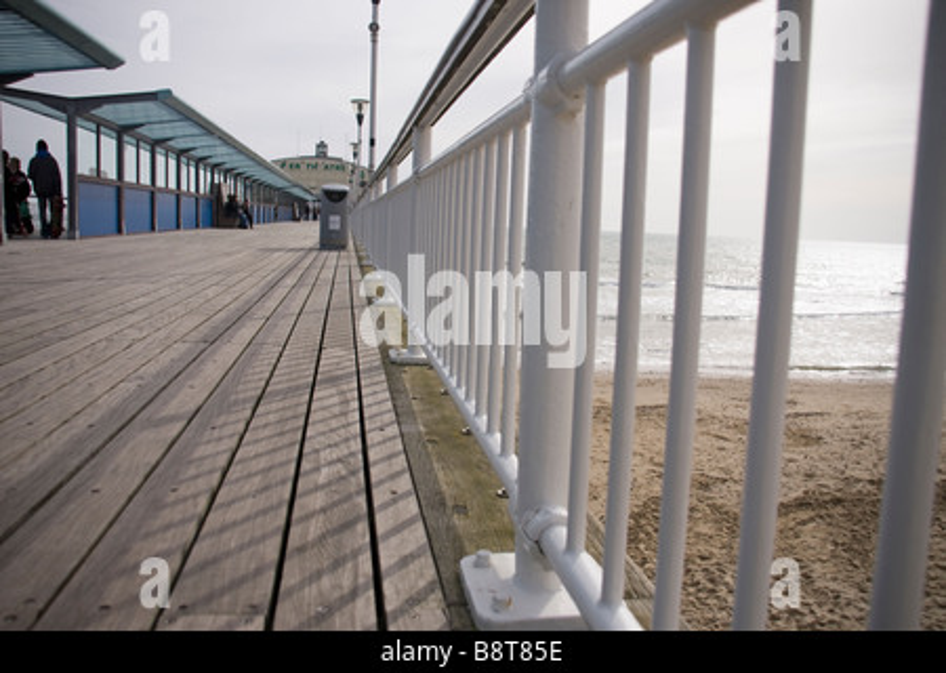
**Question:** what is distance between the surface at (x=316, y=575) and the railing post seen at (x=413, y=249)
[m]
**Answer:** 2.37 meters.

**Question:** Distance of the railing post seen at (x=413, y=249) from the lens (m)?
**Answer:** 4.64 meters.

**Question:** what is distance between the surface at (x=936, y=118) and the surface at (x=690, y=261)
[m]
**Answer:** 0.50 meters.

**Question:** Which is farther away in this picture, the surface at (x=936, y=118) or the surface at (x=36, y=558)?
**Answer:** The surface at (x=36, y=558).

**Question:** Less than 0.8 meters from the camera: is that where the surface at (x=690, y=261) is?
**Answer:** No.

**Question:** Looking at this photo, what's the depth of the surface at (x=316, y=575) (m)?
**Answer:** 2.50 meters.

